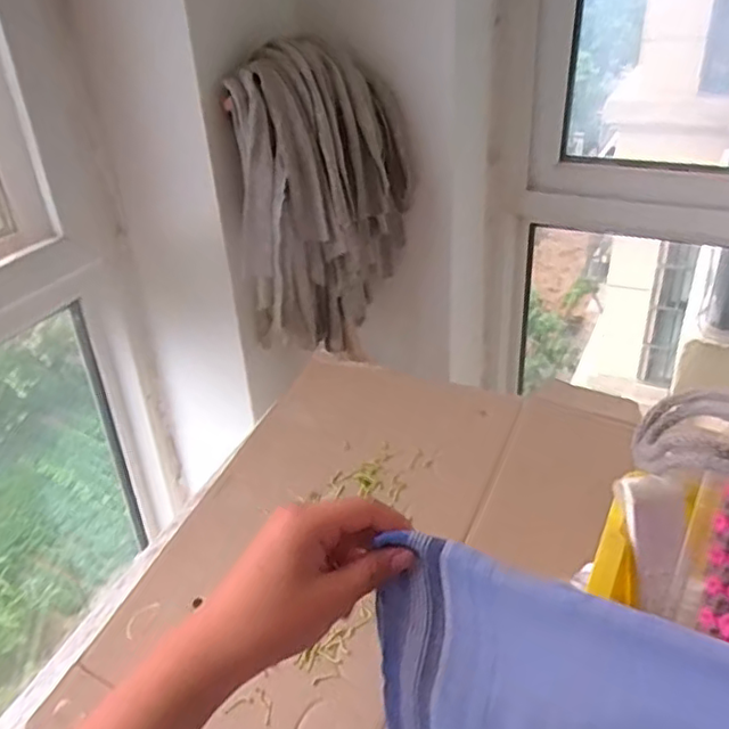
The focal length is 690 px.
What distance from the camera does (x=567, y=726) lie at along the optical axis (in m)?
0.319

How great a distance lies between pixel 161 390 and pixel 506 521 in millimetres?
711

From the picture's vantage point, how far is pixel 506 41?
1027 millimetres

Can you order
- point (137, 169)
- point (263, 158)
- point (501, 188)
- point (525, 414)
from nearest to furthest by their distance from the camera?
point (525, 414), point (263, 158), point (137, 169), point (501, 188)

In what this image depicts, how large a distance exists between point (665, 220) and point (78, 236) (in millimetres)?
888

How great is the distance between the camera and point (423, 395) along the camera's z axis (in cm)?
73.5

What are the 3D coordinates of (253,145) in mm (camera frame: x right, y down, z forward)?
(-134, -264, 834)

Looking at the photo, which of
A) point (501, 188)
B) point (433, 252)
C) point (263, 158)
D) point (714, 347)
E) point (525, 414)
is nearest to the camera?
point (525, 414)

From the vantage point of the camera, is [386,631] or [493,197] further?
[493,197]

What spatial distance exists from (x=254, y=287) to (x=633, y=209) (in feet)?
2.052

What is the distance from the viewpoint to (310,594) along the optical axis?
33.4 centimetres

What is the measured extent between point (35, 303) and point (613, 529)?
2.412 feet

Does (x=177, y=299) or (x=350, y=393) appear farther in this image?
(x=177, y=299)

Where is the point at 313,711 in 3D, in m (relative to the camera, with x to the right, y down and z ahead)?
(-0.038, 0.259, 0.518)

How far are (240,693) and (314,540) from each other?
0.897 feet

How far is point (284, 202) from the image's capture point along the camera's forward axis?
0.859m

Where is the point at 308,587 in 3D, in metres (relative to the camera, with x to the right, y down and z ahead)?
(-0.027, 0.107, 0.334)

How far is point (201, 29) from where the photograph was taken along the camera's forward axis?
0.796 m

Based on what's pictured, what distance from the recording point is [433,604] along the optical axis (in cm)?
35.5

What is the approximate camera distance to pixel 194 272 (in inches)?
42.19

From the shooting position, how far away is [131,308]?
3.436 feet

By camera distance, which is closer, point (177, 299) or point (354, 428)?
point (354, 428)

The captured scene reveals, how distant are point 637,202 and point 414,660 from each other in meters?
0.946
